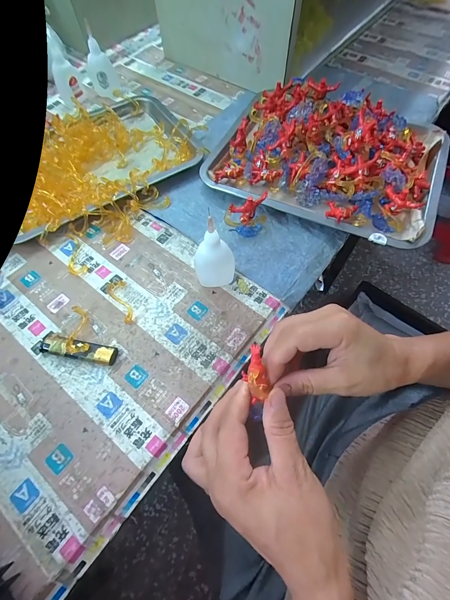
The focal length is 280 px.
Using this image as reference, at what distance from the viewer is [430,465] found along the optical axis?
243 millimetres

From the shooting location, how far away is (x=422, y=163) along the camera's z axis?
40.9 centimetres

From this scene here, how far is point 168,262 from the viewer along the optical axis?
36.2 cm

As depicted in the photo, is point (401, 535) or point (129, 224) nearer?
point (401, 535)

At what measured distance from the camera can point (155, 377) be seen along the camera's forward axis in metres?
0.295

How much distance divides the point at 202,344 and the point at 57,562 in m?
0.211

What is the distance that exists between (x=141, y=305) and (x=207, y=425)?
0.543 ft

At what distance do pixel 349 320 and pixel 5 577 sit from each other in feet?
1.071

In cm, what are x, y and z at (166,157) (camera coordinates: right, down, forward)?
(-9.3, -22.6, 45.2)

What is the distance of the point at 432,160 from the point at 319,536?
1.579ft

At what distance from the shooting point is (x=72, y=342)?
300 millimetres

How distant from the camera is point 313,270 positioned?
35.5 centimetres

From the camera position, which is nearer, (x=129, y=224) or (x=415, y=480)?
(x=415, y=480)

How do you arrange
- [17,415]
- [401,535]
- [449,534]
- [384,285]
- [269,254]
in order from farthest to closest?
[384,285]
[269,254]
[17,415]
[401,535]
[449,534]

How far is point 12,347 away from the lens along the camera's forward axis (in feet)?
1.020

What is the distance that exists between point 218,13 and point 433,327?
1079mm

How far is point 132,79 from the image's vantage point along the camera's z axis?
557 millimetres

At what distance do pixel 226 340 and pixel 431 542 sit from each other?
0.215 meters

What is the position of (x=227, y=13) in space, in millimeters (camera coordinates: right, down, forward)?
(4, -467, 464)

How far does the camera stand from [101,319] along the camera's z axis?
32.7 cm

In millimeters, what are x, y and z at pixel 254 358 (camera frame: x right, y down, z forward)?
(24, 47, 230)

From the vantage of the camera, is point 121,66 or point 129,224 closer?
point 129,224

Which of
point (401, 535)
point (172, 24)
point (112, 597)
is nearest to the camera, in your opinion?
point (401, 535)
